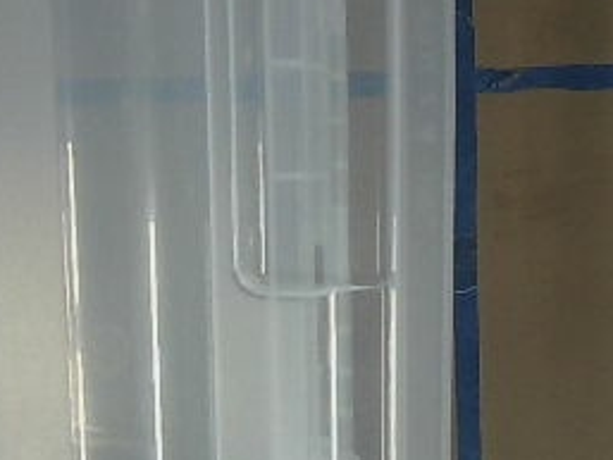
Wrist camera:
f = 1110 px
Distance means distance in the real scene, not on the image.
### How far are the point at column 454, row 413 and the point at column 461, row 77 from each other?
Approximately 5.4 inches.

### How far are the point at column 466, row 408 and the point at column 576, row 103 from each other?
Approximately 5.2 inches.

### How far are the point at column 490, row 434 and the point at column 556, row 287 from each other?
Approximately 2.7 inches.

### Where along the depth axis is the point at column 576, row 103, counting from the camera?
It's 17.3 inches away.

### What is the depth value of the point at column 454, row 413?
Somewhere near 17.9 inches.

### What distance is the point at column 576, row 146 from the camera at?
Estimated at 17.3 inches.

